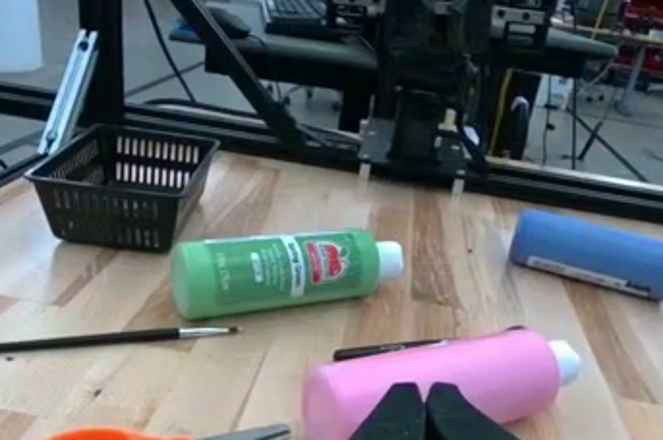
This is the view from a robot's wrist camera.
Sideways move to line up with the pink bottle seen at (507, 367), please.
Something like 6.7 centimetres right.

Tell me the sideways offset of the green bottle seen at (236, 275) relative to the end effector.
About 8.7 centimetres left.

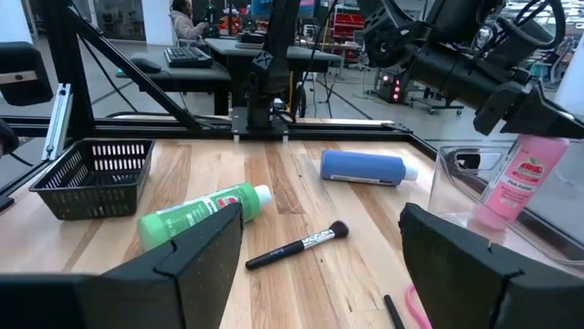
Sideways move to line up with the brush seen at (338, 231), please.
Something like 4.7 centimetres right.

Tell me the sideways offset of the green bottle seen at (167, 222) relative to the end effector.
About 14.0 centimetres left.

